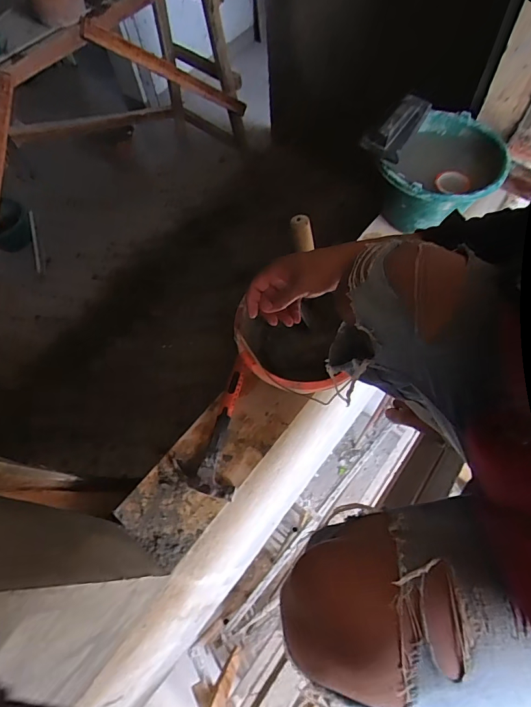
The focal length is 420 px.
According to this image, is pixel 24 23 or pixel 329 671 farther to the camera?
pixel 24 23

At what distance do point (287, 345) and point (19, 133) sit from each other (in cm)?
189.1

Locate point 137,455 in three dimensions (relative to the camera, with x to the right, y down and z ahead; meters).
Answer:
(-0.545, 0.437, 1.802)

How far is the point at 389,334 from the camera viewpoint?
16.38 inches

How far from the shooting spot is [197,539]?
0.768 meters

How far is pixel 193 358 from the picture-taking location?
2062mm

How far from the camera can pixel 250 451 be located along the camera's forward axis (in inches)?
32.30

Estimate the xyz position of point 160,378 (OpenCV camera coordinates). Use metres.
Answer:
(-0.510, 0.122, 2.050)

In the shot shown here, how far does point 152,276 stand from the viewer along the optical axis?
2072 millimetres

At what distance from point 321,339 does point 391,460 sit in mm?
1647

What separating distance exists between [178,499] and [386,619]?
1.797ft

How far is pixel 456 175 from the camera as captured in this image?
37.92 inches

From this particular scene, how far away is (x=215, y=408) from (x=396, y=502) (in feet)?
1.237

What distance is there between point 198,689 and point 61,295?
6.272 ft

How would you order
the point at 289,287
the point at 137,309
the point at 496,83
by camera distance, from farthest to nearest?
1. the point at 137,309
2. the point at 496,83
3. the point at 289,287

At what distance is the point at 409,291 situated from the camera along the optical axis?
393 mm

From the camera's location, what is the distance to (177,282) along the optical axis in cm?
206.5

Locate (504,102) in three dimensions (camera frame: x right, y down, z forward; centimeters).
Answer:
(62.7, -65.8, 110.5)

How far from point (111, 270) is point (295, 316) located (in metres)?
1.830

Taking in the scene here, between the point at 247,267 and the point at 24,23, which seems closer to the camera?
the point at 24,23

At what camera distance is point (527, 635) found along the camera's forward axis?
31.0 centimetres

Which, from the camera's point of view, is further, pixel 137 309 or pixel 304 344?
pixel 137 309

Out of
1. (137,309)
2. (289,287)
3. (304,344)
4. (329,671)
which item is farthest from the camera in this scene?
(137,309)
